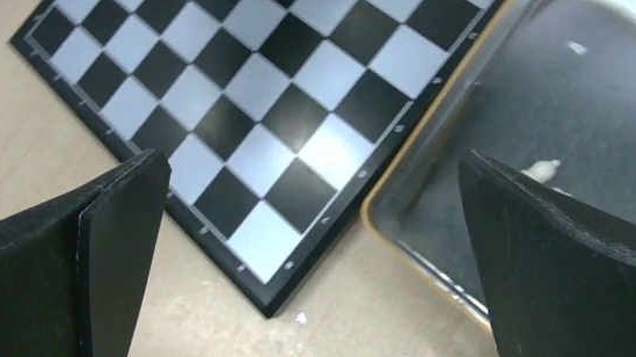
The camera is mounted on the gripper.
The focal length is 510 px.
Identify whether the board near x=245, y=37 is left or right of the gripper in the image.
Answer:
left
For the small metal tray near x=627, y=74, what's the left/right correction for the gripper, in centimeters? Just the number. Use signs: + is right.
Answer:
16.3
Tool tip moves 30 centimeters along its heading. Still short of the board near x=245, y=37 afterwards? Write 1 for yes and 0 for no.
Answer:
0
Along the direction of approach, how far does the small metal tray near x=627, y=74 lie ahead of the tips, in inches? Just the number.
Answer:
3.7
